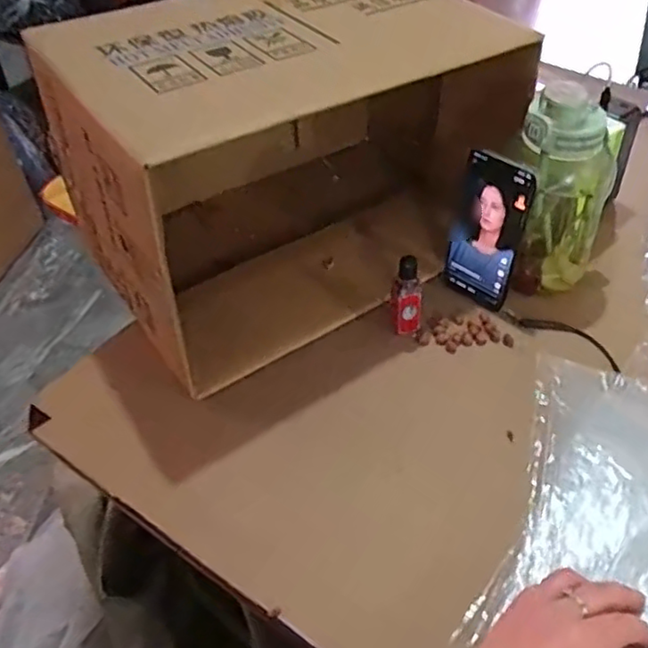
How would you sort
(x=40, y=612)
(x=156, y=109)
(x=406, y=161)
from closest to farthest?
(x=156, y=109) → (x=406, y=161) → (x=40, y=612)

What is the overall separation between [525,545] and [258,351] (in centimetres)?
29.9

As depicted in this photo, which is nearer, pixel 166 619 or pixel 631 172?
pixel 631 172

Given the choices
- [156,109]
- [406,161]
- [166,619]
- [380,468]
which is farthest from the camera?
[166,619]

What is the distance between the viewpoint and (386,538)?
62.7cm

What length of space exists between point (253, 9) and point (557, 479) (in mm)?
506

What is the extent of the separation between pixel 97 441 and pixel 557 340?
1.408 feet

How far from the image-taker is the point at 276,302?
2.231ft

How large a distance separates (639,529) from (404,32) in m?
0.46

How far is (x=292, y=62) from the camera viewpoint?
55.2cm

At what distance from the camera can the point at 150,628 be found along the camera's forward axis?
928 mm

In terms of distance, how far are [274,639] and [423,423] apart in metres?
0.40

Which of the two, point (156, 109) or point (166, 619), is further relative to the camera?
point (166, 619)

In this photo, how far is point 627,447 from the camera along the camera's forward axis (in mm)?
546

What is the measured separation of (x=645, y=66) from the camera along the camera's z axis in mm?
1429

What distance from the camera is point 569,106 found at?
0.57 metres

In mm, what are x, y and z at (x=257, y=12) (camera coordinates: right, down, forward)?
(-63, -297, 624)

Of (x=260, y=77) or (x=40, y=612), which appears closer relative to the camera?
(x=260, y=77)

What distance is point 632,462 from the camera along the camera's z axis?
53.8cm

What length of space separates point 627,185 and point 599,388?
1.219 feet

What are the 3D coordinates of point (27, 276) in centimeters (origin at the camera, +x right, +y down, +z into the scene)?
(-76.0, -12.8, 182.4)

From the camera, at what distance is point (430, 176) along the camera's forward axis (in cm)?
79.1

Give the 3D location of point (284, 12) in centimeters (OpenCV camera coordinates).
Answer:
(-3.7, -29.6, 62.1)
